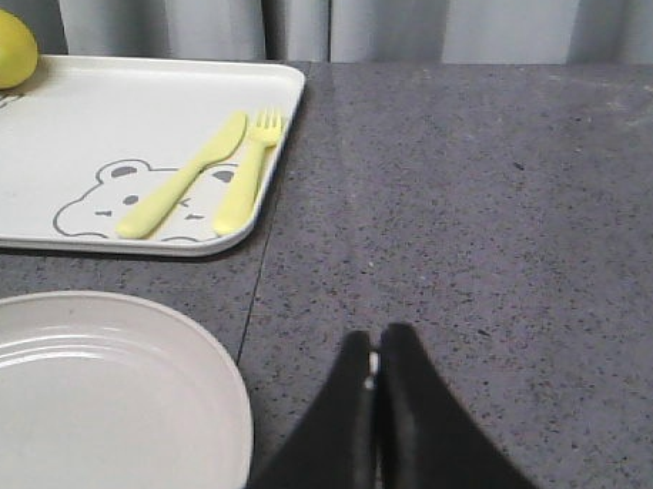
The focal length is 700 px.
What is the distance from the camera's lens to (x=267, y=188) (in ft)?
1.50

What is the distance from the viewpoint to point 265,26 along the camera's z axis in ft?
2.19

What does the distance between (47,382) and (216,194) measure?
0.17 m

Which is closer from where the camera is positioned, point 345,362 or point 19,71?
point 345,362

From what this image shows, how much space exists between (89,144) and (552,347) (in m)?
0.36

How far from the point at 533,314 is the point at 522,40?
1.204 feet

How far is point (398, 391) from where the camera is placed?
0.301 ft

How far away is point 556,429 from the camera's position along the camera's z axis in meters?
0.32

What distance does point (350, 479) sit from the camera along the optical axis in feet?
0.24

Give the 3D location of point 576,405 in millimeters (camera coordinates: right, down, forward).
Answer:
(116, 74, 326)

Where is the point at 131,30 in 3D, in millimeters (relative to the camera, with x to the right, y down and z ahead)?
(-189, -208, 685)

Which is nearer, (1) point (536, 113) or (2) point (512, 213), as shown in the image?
(2) point (512, 213)

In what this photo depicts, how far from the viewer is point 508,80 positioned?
24.31 inches

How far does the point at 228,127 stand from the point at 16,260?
0.18 metres

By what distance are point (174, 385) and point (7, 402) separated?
75mm

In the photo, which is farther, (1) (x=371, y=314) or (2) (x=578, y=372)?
(1) (x=371, y=314)

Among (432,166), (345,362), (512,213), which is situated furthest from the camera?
(432,166)

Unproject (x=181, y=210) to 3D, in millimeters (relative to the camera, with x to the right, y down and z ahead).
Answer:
(-92, -22, 454)

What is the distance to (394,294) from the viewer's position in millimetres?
392

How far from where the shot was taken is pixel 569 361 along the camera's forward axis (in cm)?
34.7

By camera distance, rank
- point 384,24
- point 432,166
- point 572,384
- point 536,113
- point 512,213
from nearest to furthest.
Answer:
point 572,384 → point 512,213 → point 432,166 → point 536,113 → point 384,24

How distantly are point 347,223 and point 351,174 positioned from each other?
2.33 inches

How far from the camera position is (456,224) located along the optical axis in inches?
17.38
